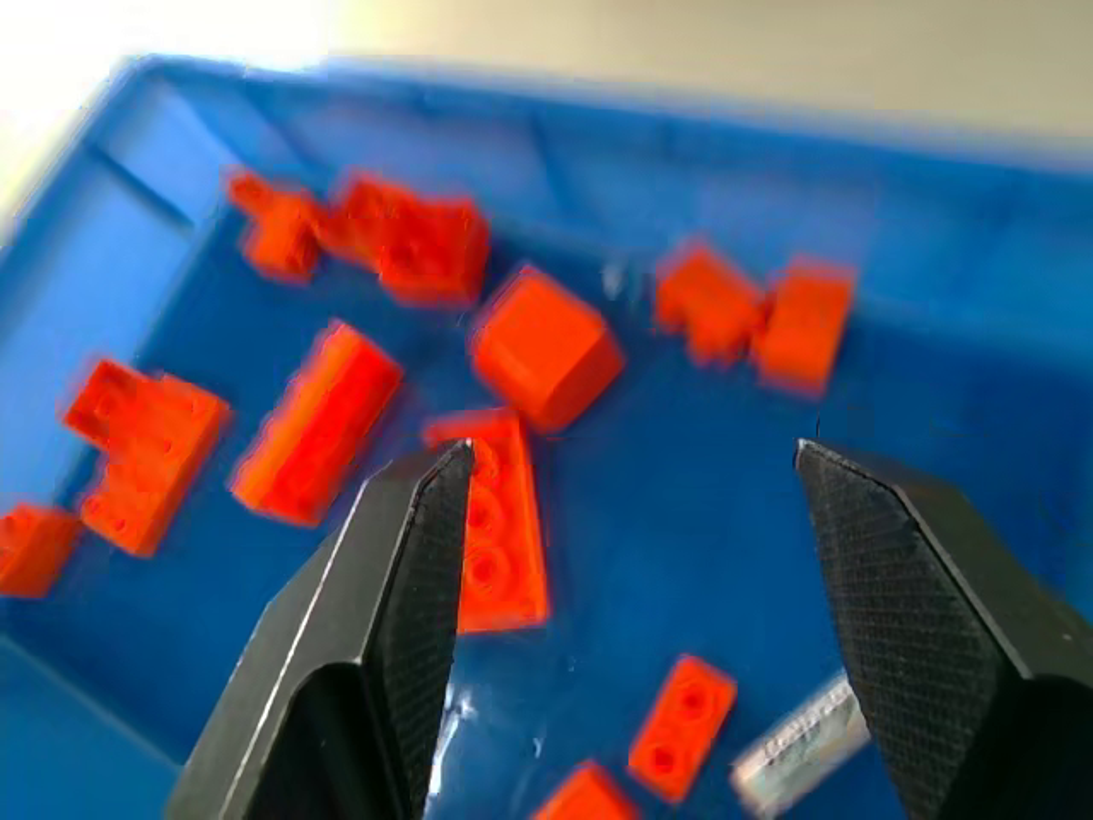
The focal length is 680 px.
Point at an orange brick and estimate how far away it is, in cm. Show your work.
Position in the image: (543, 349)
Opposite edges: (494, 304), (595, 397)
Size in pixels = √((595 − 494)² + (397 − 304)²) = 137 px
Physical size ≈ 4.1 cm
Distance = focal length × physical size ÷ size in pixels = 680 × 4.1 ÷ 137 = 20.4 cm
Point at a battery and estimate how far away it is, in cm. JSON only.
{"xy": [825, 730], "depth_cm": 15.6}
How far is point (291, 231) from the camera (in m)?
0.255
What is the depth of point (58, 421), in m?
0.256
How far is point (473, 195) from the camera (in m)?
0.235
